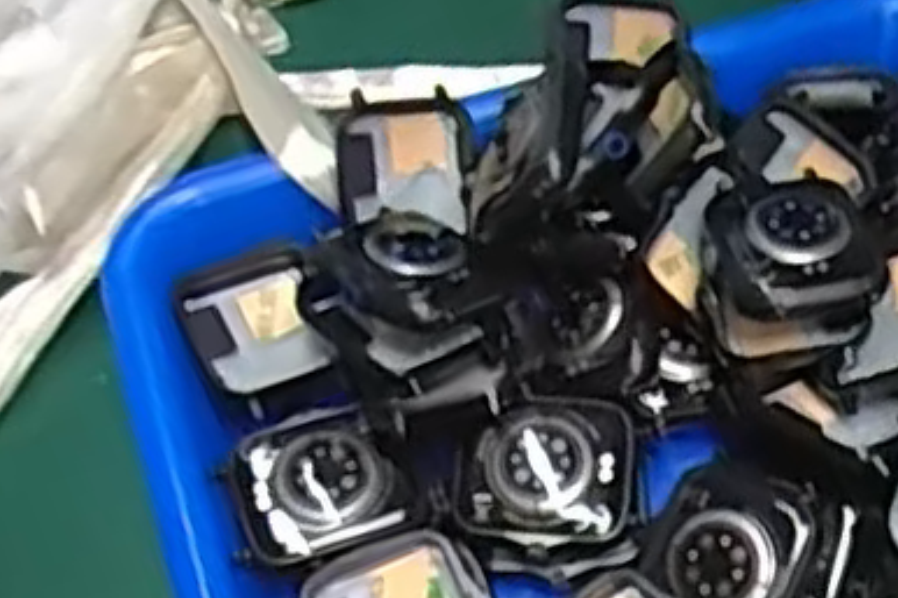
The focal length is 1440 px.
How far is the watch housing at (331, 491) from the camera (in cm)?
33.4
